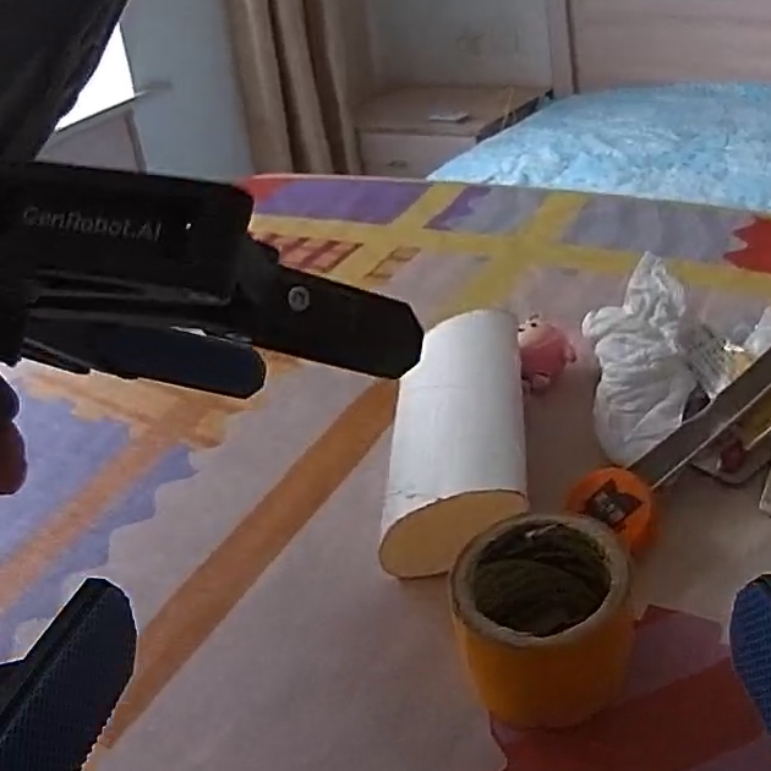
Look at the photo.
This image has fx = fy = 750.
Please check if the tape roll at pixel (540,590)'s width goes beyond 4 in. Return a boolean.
False
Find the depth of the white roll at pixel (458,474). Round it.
I'd estimate 9 in.
